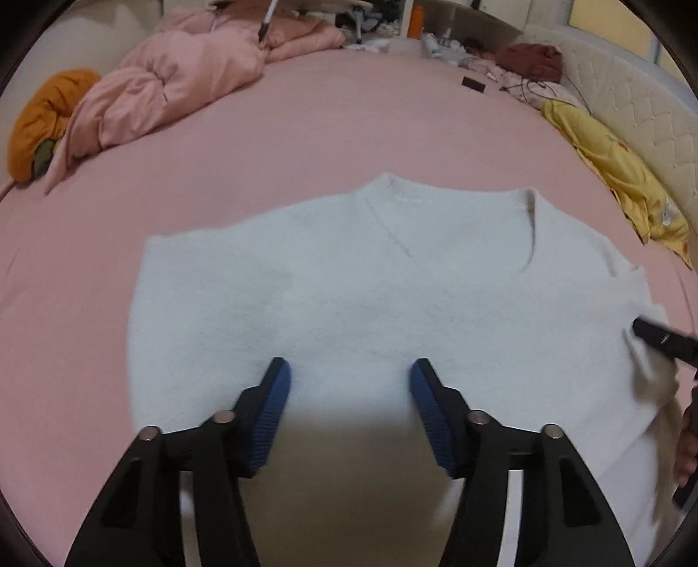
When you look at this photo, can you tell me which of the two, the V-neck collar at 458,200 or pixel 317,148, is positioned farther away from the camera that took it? Pixel 317,148.
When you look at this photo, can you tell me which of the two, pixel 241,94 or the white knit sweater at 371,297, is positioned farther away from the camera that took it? Pixel 241,94.
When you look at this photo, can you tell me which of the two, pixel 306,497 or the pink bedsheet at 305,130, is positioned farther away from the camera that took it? The pink bedsheet at 305,130.
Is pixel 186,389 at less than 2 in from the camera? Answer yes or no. No.
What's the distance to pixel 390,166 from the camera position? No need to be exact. Roughly 23 cm.
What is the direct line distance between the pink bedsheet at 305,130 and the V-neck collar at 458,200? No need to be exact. Roughly 19 cm.
